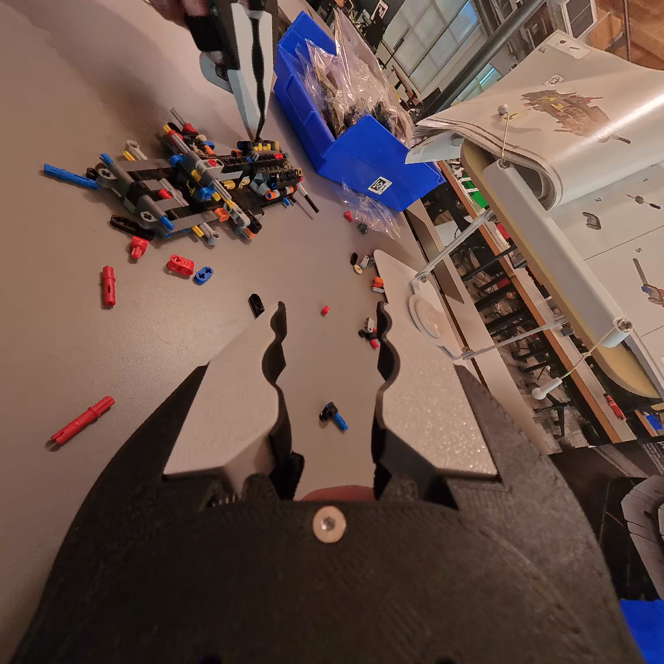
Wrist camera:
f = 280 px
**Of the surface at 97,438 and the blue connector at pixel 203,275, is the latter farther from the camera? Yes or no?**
yes

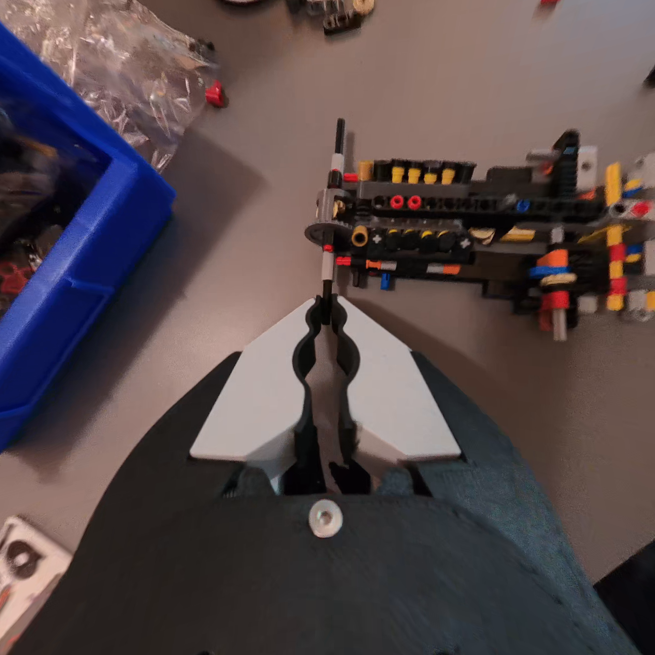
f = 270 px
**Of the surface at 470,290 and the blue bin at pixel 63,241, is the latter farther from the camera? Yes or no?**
no

